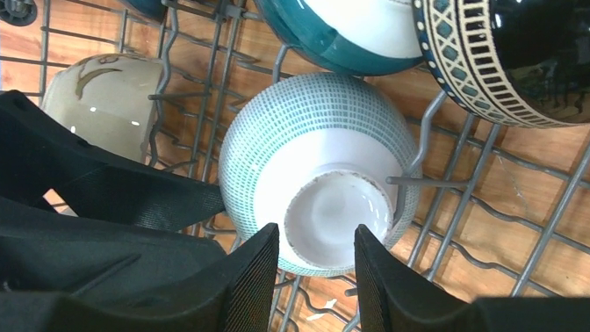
Locate a teal-and-white ceramic bowl with one point.
(341, 18)
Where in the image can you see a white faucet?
This photo doesn't show any white faucet.
